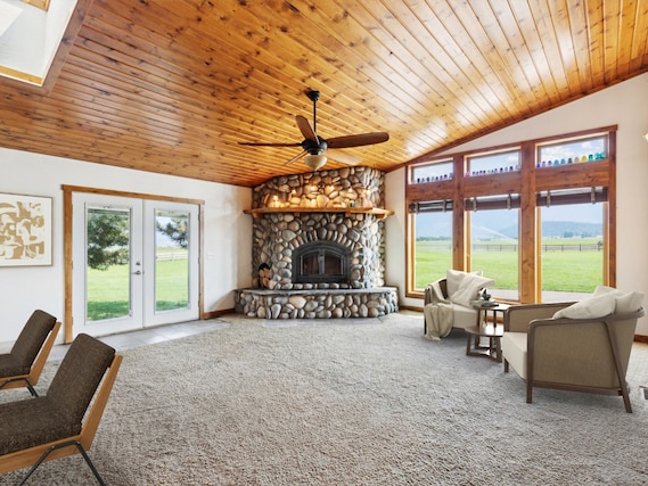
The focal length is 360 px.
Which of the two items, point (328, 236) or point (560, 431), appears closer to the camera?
point (560, 431)

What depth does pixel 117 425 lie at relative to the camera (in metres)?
2.59

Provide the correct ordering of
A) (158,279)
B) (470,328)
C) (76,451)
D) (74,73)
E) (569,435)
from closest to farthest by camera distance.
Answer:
(76,451), (569,435), (74,73), (470,328), (158,279)

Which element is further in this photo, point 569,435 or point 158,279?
point 158,279

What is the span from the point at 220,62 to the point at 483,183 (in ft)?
15.7

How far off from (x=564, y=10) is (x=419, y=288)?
4855 millimetres

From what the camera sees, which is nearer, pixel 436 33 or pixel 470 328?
pixel 436 33

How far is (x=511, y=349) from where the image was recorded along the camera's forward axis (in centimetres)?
329

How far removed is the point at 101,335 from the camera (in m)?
5.14

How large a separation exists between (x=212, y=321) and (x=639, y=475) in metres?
5.54

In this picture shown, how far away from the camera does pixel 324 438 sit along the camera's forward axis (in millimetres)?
2398

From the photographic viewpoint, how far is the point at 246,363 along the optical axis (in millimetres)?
3948

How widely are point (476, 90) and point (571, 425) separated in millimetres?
3861

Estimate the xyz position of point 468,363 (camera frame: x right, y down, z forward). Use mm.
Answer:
(1578, 1318, 3916)

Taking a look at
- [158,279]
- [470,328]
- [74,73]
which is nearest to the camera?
[74,73]

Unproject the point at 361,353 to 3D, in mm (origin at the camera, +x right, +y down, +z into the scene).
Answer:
(450, 1321, 4301)

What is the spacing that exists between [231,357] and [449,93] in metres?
4.20

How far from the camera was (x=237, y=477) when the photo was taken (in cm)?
201

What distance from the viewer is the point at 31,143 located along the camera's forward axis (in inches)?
169

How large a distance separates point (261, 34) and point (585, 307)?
348 cm

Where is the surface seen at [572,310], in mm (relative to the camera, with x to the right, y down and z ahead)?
(2017, 547, 2911)

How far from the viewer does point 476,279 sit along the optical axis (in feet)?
16.7

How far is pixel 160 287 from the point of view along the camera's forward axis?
5.85m
